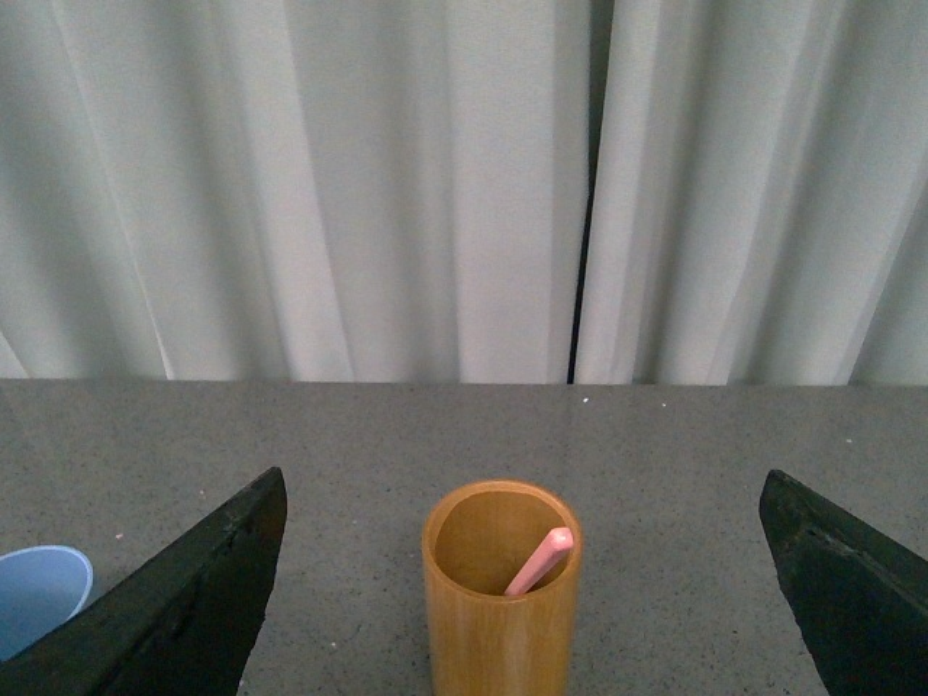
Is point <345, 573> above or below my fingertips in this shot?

below

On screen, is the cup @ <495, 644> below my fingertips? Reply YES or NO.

YES

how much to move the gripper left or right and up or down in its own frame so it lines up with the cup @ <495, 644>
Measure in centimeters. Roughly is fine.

1 right / 18 down

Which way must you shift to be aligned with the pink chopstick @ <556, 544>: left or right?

right

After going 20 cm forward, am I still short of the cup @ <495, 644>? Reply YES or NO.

NO

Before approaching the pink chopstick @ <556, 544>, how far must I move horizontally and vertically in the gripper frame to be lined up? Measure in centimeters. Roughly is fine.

2 right / 8 down

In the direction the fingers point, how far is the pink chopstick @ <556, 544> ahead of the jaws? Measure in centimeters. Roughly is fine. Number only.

6

